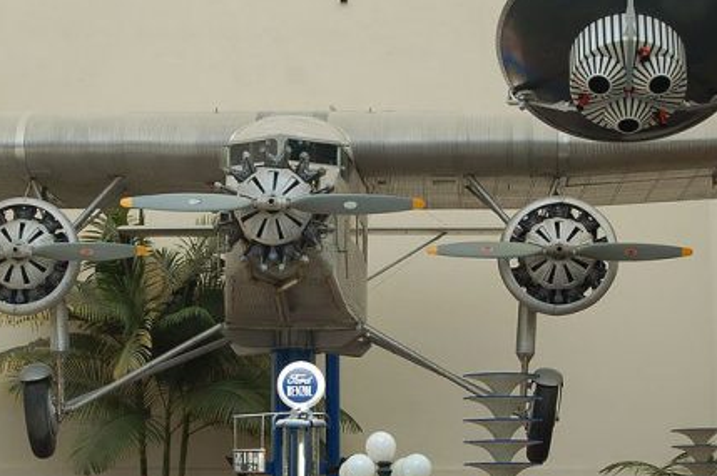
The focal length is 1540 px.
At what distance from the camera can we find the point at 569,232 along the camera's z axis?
53.3ft

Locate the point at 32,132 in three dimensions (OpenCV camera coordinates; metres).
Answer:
(-3.63, -1.17, 17.02)

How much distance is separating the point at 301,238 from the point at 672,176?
191 inches

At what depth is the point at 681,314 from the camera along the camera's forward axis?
22.8m

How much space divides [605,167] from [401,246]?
236 inches

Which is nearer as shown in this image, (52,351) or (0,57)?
(52,351)

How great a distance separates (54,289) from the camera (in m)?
16.3

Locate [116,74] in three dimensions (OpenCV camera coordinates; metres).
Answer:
(-3.67, -2.48, 23.25)

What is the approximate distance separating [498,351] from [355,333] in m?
5.89

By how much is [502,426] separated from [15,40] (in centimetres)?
1054

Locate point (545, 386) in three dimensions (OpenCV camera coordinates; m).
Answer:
(2.01, 1.60, 16.57)

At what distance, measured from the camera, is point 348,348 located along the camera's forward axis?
1771 centimetres

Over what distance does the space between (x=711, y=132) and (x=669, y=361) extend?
258 inches

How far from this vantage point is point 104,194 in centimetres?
1725

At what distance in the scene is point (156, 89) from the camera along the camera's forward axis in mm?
23218

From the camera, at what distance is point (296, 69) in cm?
2338

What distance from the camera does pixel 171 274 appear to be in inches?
820

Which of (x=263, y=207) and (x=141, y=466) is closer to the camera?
(x=263, y=207)

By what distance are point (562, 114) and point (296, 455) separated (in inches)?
253

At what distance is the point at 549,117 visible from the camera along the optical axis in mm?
9594
